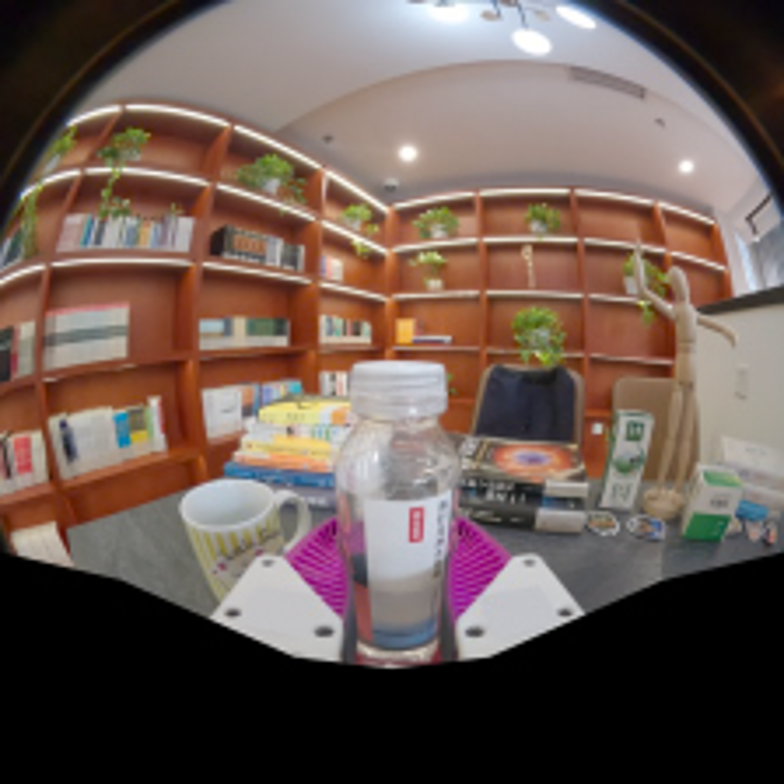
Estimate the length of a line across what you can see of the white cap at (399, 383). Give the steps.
True span ≈ 2.0 cm
Edge pixels: (399, 362), (399, 418)
Span in the image = 418 − 362 = 56 px
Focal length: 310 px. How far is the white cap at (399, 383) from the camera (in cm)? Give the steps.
Depth = focal length × true span / span in the image = 310 × 2.0 / 56 = 11.1 cm
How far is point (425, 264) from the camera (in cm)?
230.4
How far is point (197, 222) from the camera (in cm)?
103.9
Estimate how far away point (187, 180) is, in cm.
87.6
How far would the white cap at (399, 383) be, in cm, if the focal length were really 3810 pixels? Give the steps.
Depth = focal length × true span / span in the image = 3810 × 2.0 / 56 = 136.1 cm
